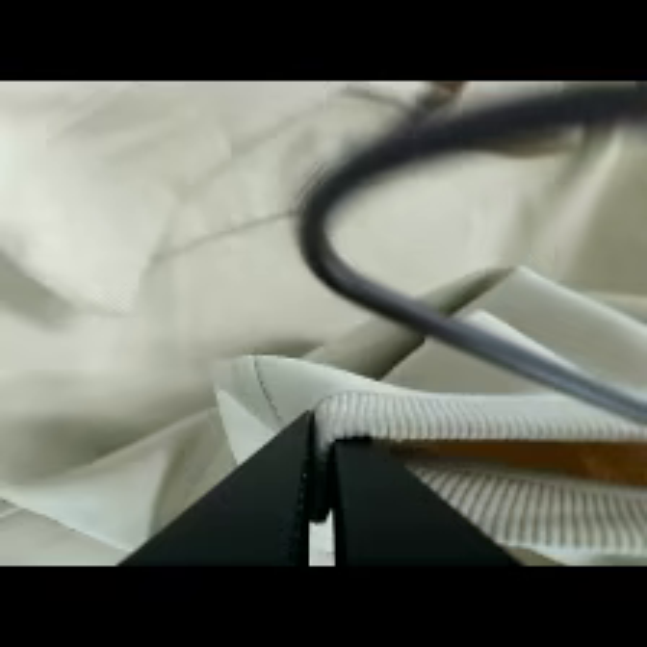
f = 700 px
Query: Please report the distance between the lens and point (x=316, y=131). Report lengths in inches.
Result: 13.0
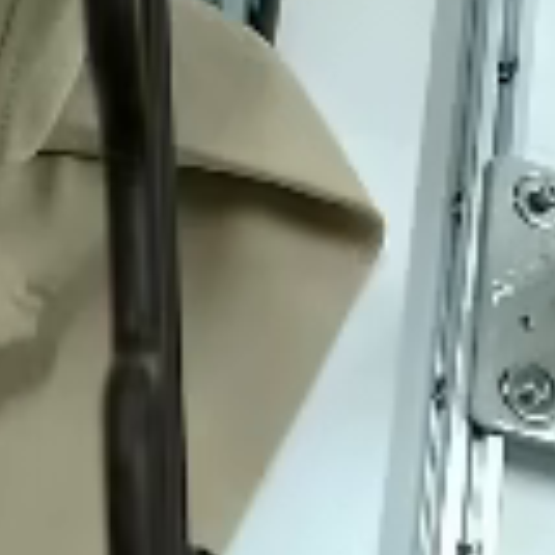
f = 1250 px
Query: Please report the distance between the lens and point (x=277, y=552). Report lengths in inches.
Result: 14.6
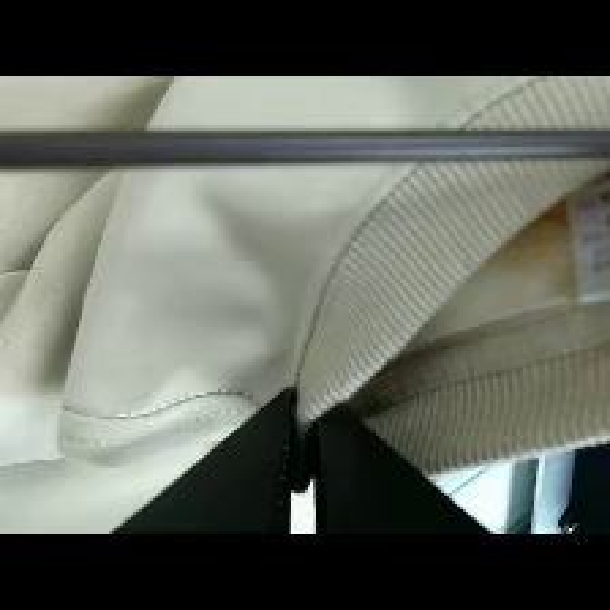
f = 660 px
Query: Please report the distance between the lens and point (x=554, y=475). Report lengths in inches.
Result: 18.5
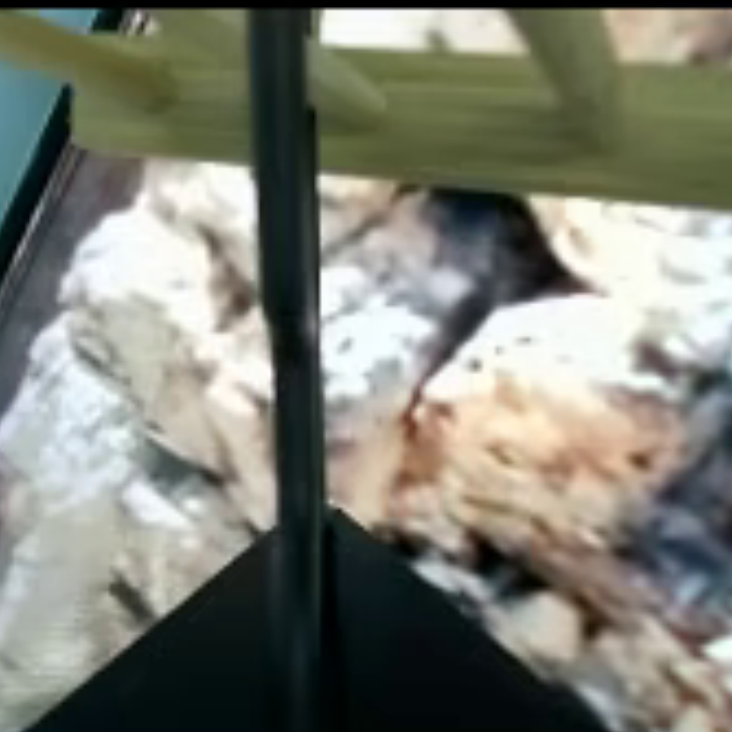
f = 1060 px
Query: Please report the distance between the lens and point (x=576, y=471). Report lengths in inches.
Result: 7.2
